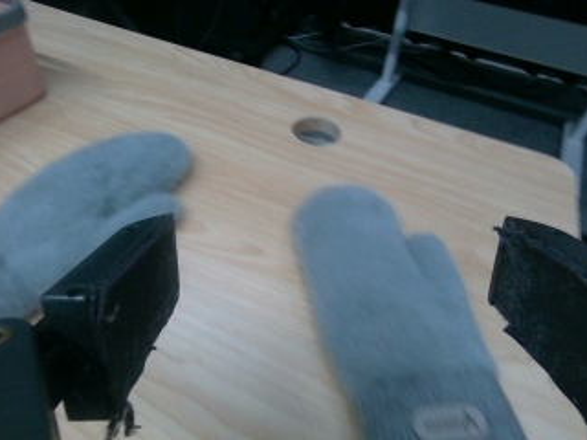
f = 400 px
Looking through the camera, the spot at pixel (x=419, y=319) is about 228 mm away.
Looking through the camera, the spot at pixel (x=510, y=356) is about 251 mm away.
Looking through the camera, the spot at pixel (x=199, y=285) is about 272 mm away.
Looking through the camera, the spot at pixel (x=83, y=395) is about 68 mm away.
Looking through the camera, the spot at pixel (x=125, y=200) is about 289 mm away.
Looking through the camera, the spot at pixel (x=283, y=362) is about 239 mm away.
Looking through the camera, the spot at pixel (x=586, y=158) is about 1410 mm away.
